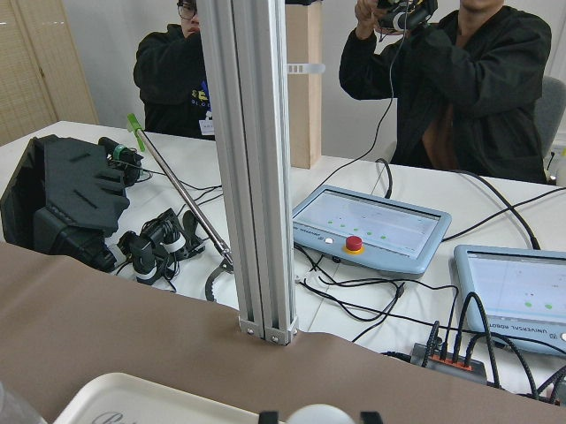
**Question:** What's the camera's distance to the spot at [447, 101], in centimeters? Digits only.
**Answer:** 123.5

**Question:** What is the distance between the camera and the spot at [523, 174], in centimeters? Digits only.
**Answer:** 122.5

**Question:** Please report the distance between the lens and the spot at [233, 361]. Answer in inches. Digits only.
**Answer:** 18.4

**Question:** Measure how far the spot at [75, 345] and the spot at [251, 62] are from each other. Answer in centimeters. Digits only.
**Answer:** 40.5

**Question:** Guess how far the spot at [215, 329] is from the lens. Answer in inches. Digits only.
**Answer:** 19.9

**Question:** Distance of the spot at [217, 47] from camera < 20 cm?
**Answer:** no

